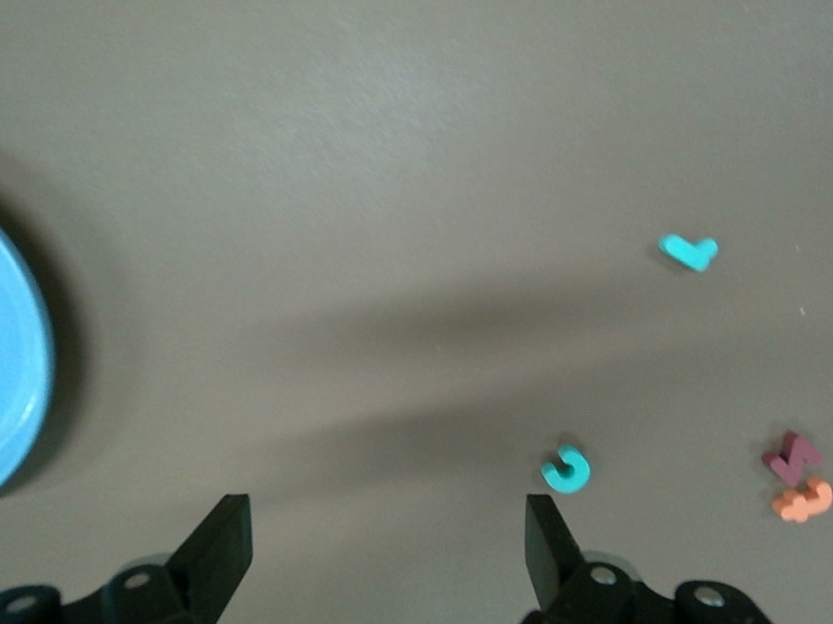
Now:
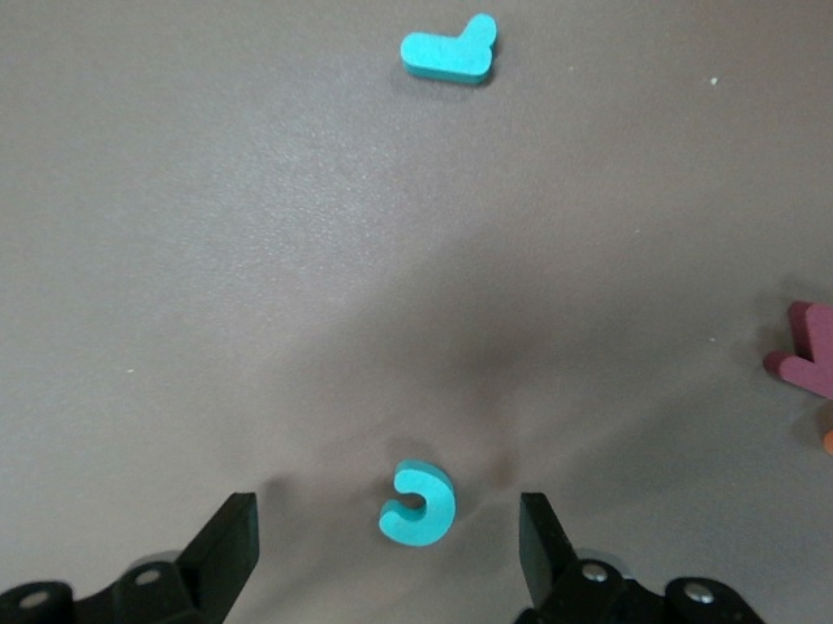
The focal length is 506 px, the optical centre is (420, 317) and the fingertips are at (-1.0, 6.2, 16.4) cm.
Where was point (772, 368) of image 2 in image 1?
[766, 460]
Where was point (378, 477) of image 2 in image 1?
[548, 449]
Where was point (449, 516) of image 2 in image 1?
[582, 481]
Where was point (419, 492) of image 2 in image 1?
[573, 464]
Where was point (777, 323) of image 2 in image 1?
[777, 438]
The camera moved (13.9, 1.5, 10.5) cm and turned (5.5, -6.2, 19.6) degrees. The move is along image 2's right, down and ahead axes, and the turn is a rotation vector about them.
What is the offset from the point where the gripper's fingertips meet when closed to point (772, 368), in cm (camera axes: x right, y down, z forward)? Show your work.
Same point in image 1: (766, 460)
Lens distortion: small
Corrected for the turn = (766, 460) rotated by (-5.5, 6.2, -19.6) degrees = (903, 378)
Parallax in x = 903 - 772 = 131 px
Pixels from centre = 903 - 420 = 483 px
Depth = (focal length * move right - pixels from centre * move ahead) / parallax = (506 * 13.9 - 483 * 10.5) / 131 = (7033.4 - 5071.5) / 131 = 1961.9 / 131 = 15.0 cm
Right of the camera ~ 10.6 cm
Down from the camera ~ 1.5 cm
Offset = (right, down, depth) - fingertips = (10.6, 1.5, 15.0) - (-1.0, 6.2, 16.4) = (11.6, -4.7, -1.4) cm
Would the fingertips close on that exact spot? no
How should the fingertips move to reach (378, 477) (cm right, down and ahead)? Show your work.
Same point in image 1: (548, 449)
Lens distortion: small
Corrected for the turn = (548, 449) rotated by (-5.5, 6.2, -19.6) degrees = (660, 443)
Parallax in x = 660 - 378 = 282 px
Pixels from centre = 660 - 420 = 240 px
Depth = (focal length * move right - pixels from centre * move ahead) / parallax = (506 * 13.9 - 240 * 10.5) / 282 = (7033.4 - 2520) / 282 = 4513.4 / 282 = 16.0 cm
Right of the camera = (x - centre x) * depth / focal length = (378 - 420) * 16.0 / 506 = -1.3 cm
Down from the camera = (y - centre y) * depth / focal length = (477 - 317) * 16.0 / 506 = 5.1 cm
Offset = (right, down, depth) - fingertips = (-1.3, 5.1, 16.0) - (-1.0, 6.2, 16.4) = (-0.3, -1.1, -0.4) cm
Would the fingertips close on that exact spot? maybe
